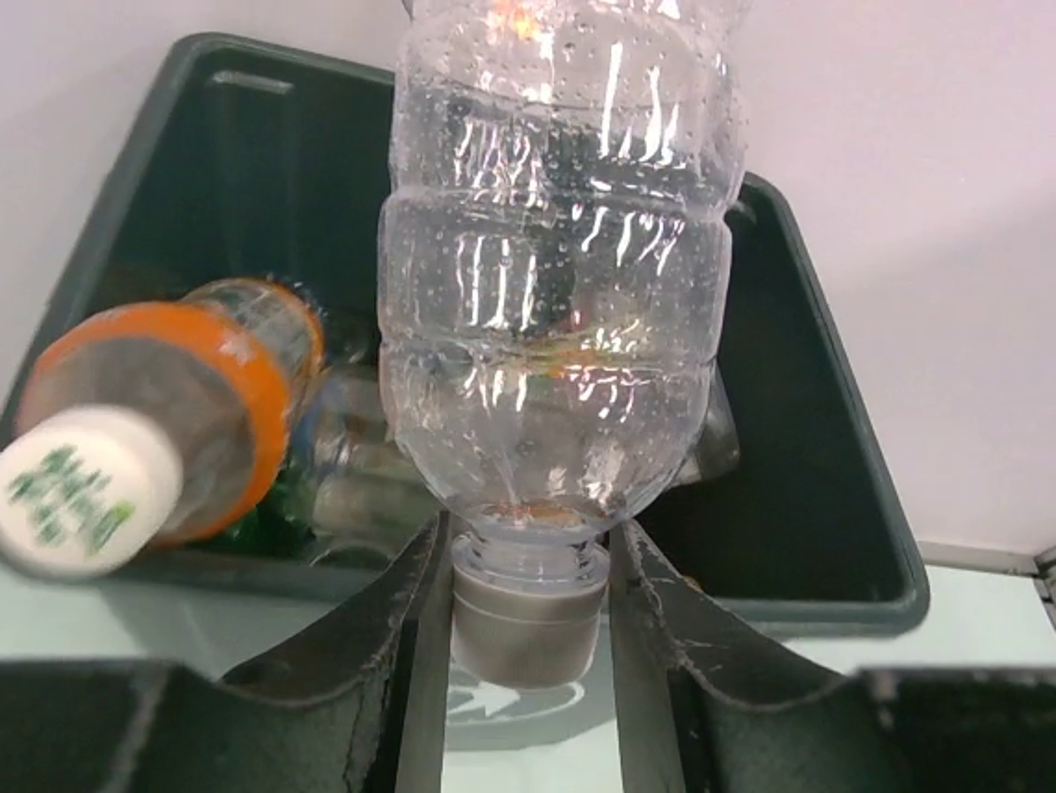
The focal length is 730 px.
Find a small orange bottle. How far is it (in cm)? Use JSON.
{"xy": [156, 412], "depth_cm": 16.3}
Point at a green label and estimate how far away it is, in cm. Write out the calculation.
Pixel: (62, 495)
Edge pixels: (33, 468), (106, 542)
Span in the image = √((106 - 33)² + (542 - 468)²) = 104 px
Real span ≈ 1.9 cm
Depth = focal length × real span / span in the image = 730 × 1.9 / 104 = 13.3 cm
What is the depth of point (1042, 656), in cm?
74.9
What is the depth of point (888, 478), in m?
0.305
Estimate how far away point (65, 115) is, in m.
0.362
